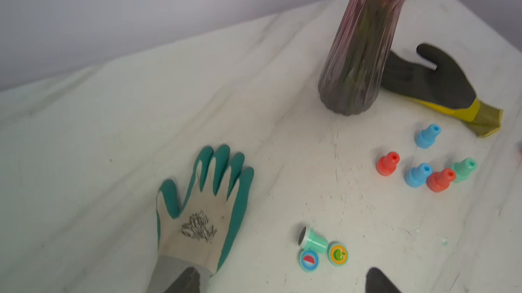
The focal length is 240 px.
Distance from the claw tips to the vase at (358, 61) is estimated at 30.6 centimeters.
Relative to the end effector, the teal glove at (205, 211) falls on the left.
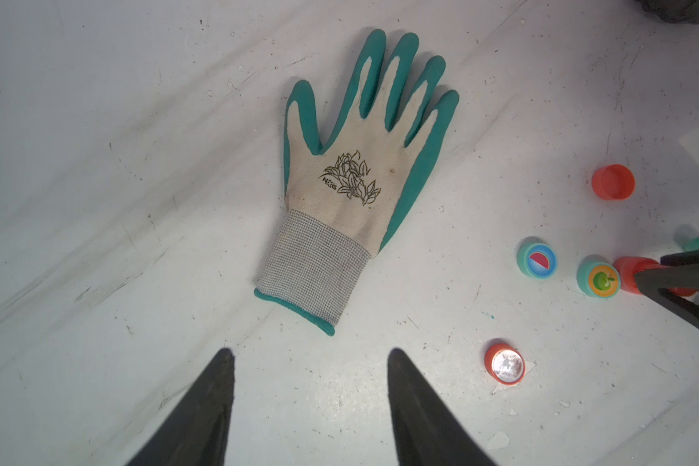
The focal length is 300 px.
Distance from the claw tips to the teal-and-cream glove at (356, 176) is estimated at 16.0 centimeters.
